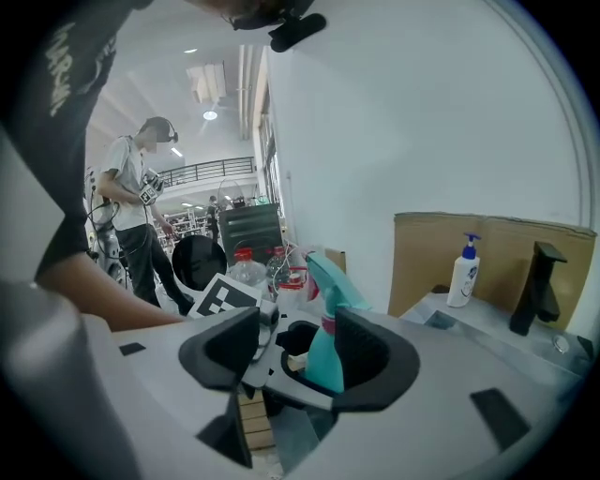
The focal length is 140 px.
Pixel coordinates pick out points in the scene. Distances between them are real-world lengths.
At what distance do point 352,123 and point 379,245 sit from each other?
591 millimetres

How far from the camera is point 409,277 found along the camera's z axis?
42.3 centimetres

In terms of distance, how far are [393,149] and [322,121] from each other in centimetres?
57.3

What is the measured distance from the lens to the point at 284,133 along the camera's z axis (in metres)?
1.483

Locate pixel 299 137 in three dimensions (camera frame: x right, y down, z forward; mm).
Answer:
(19, -883, 1136)

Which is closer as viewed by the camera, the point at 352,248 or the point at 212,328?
the point at 212,328

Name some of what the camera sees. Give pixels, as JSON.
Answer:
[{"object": "white pump bottle", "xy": [463, 271]}]

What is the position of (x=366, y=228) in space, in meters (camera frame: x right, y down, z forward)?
(0.329, -0.031, 0.639)

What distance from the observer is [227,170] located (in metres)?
5.118

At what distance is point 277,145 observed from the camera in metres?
1.822

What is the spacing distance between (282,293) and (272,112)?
253.7cm

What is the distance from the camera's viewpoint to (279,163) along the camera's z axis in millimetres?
1898

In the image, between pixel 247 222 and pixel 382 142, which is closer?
pixel 382 142

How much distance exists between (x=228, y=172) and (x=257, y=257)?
5.448m

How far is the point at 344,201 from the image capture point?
0.757 metres

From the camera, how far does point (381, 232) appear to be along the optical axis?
0.554m

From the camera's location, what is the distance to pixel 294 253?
39.46 inches

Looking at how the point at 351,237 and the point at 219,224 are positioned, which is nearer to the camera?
the point at 351,237
